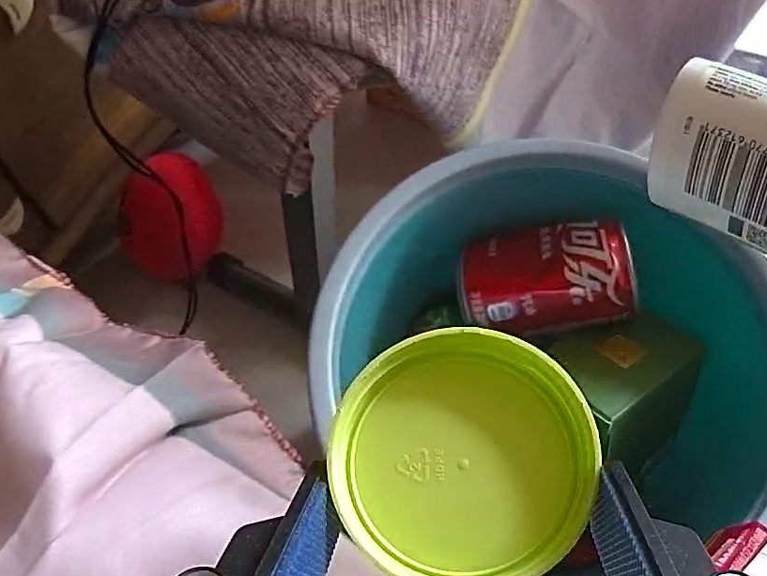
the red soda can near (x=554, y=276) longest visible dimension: 9.1 centimeters
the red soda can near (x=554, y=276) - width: 5.9 centimeters
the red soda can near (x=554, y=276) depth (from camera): 29.1 centimeters
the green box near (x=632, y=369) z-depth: 29.6 centimeters
